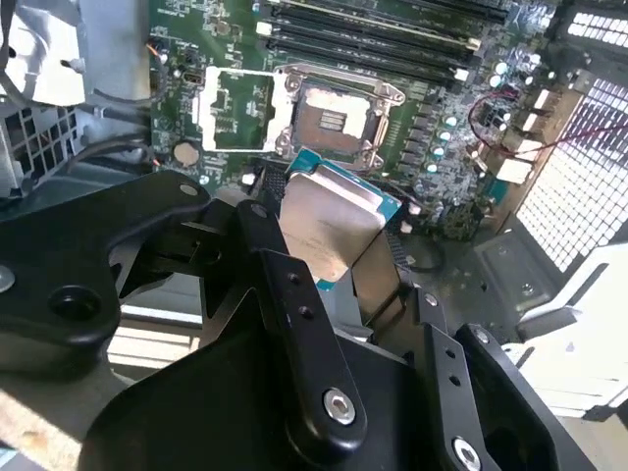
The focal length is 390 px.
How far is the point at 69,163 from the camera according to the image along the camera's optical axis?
0.332m

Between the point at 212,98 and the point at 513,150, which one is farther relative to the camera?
the point at 513,150

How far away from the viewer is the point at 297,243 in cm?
15.0

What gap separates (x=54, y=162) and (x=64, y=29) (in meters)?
0.127

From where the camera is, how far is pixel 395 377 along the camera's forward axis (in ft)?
0.282

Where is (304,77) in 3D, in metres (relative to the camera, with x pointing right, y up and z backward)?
(-0.006, 0.118, -0.289)

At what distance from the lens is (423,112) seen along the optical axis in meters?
0.301

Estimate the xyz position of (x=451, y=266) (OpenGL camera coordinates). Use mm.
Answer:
(123, -28, -342)

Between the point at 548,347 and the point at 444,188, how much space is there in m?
0.154

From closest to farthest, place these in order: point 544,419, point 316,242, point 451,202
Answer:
point 544,419
point 316,242
point 451,202

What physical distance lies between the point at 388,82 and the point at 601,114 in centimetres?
14.3

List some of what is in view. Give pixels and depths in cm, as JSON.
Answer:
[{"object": "cpu", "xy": [328, 222], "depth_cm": 14.6}]

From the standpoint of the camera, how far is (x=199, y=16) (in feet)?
0.880

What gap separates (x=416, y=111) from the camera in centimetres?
30.6

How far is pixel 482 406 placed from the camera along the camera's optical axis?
0.330 ft

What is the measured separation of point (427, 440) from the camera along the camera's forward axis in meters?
0.070

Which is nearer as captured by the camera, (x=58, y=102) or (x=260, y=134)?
(x=58, y=102)

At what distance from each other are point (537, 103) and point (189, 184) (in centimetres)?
28.8
